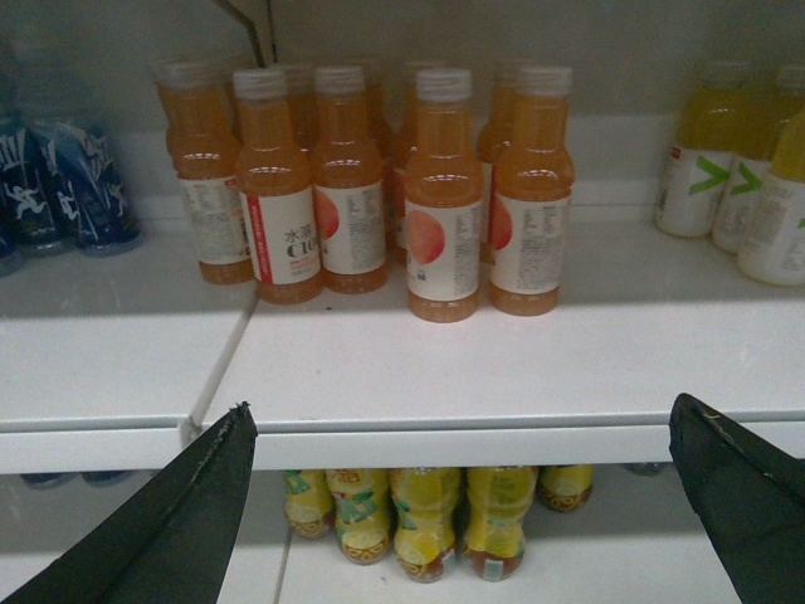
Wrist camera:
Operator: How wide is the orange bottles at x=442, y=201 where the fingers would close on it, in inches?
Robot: approx. 2.3 inches
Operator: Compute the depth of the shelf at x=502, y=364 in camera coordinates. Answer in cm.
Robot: approx. 38.7 centimetres
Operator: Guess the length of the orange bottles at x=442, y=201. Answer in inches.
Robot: approx. 7.7 inches
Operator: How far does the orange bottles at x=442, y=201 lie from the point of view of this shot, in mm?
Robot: approx. 382 millimetres
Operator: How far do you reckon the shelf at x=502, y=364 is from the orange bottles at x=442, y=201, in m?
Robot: approx. 0.131 metres
